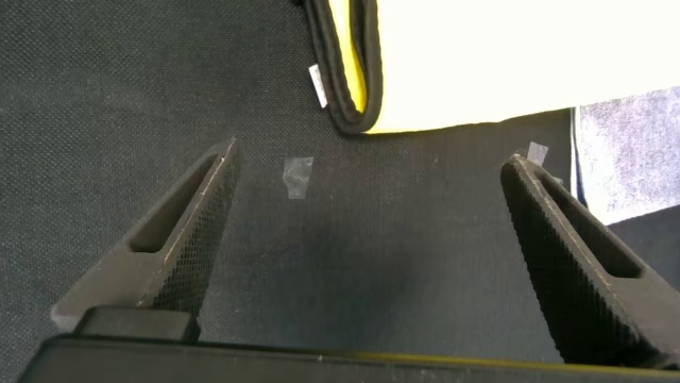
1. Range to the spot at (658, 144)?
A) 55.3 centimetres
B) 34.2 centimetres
B
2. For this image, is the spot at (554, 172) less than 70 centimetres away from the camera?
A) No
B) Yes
B
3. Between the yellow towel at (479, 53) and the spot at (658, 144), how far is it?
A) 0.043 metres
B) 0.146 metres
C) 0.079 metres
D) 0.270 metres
D
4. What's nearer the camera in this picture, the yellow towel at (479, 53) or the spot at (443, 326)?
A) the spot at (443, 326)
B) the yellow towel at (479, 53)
B
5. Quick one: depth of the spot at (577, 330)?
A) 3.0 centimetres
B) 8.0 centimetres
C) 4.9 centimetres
B
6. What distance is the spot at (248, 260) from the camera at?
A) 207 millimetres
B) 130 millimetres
A
